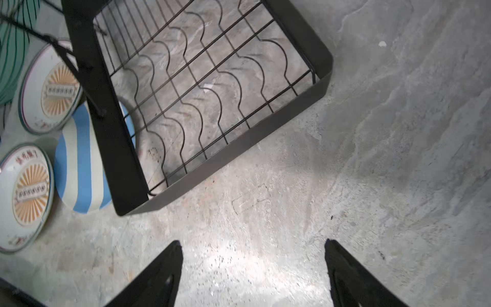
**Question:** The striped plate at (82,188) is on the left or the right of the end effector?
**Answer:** From what I can see, left.

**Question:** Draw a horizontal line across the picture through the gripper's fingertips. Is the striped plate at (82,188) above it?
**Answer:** Yes.

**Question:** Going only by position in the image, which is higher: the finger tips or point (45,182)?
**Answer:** Point (45,182) is higher in the image.

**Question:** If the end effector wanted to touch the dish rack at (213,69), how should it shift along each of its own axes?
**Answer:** The gripper should go 5.3 cm left, 7.4 cm up and 21.3 cm forward.

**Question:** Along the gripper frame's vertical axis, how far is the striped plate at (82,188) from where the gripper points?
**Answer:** It's 11.2 cm down.

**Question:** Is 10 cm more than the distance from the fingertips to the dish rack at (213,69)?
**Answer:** No.

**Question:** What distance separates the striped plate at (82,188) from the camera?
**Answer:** Somewhere near 31.8 cm.

